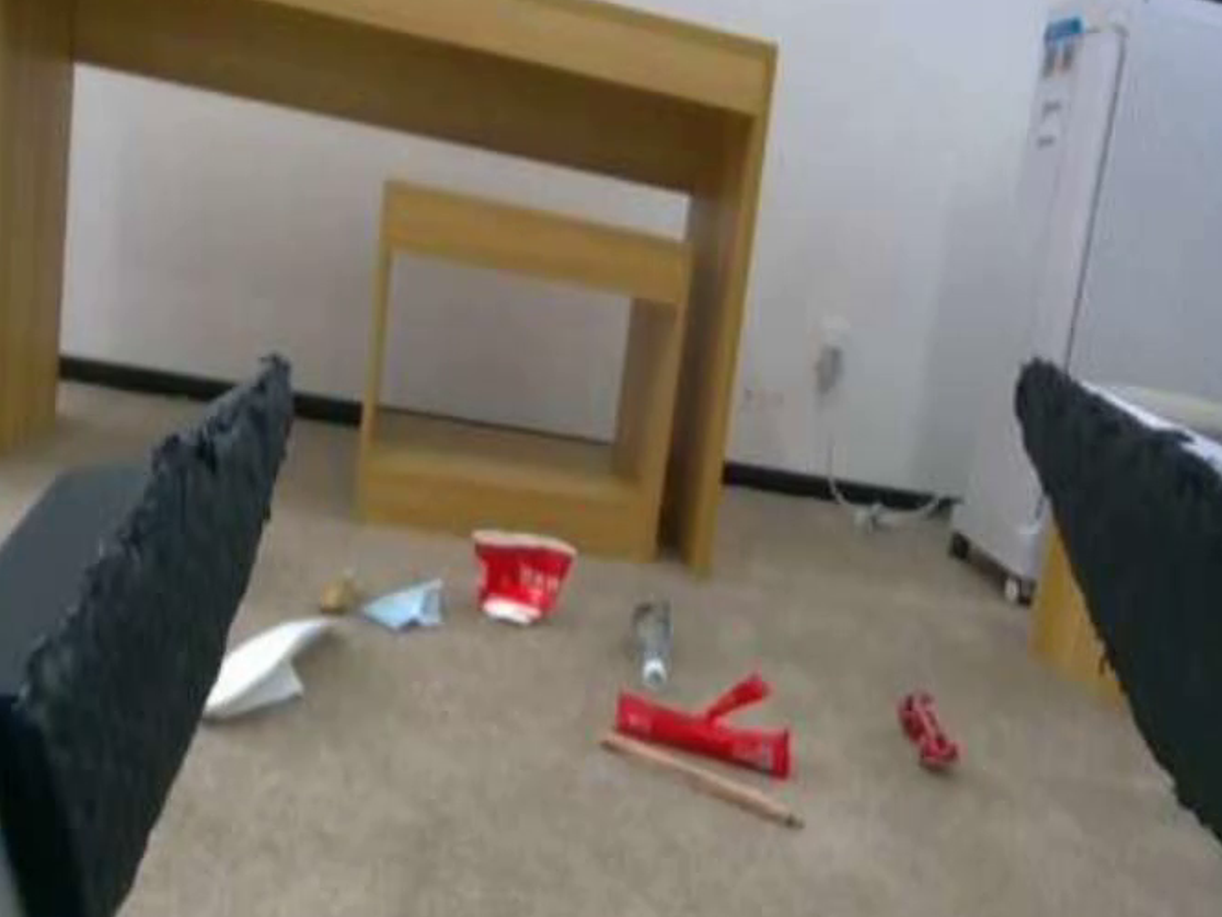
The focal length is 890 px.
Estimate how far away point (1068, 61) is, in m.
1.88
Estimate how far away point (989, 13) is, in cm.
227.8
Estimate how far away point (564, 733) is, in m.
1.11
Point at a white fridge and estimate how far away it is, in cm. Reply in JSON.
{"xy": [1152, 275], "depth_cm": 180.4}
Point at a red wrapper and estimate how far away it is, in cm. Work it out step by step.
Pixel: (527, 569)
Edge pixels: (480, 575), (563, 584)
Apparent size = √((563 − 480)² + (584 − 575)²) = 83 px
True size ≈ 12.7 cm
Distance from the camera = focal length × true size ÷ apparent size = 890 × 12.7 ÷ 83 = 136.2 cm
